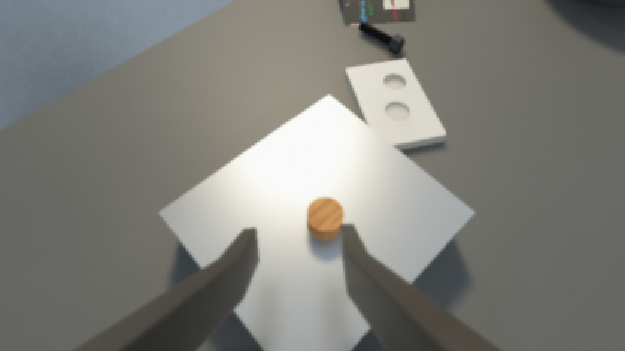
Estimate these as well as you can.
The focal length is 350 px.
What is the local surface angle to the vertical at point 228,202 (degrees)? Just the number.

90

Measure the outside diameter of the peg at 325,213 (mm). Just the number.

18

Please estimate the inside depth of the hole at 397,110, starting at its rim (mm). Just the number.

3

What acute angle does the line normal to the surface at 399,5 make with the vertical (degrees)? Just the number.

32

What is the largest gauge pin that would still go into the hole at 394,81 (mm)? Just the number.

17

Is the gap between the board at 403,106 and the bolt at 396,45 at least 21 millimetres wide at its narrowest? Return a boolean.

false

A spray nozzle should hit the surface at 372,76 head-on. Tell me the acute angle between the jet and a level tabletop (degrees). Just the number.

90

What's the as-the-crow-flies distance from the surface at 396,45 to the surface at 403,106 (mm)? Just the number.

61

